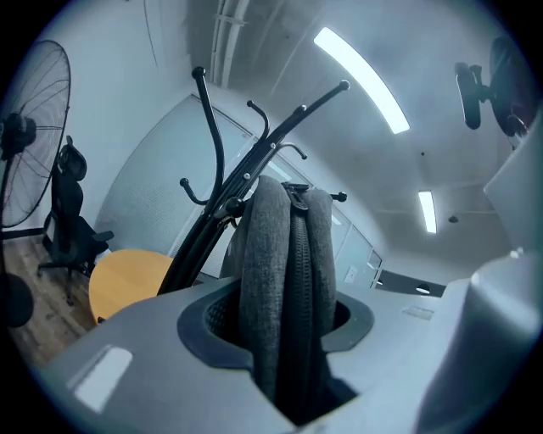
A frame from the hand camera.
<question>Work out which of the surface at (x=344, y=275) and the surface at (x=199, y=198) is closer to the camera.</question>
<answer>Of the surface at (x=199, y=198) and the surface at (x=344, y=275), the one nearer the lens is the surface at (x=199, y=198).</answer>
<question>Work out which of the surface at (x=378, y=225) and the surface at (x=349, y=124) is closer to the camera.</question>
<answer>Of the surface at (x=349, y=124) and the surface at (x=378, y=225), the one nearer the lens is the surface at (x=349, y=124).</answer>
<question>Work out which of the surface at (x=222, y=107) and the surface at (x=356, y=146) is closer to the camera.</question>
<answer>Of the surface at (x=356, y=146) and the surface at (x=222, y=107), the one nearer the lens is the surface at (x=222, y=107).</answer>
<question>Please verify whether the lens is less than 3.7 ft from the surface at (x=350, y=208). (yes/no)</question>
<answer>no</answer>
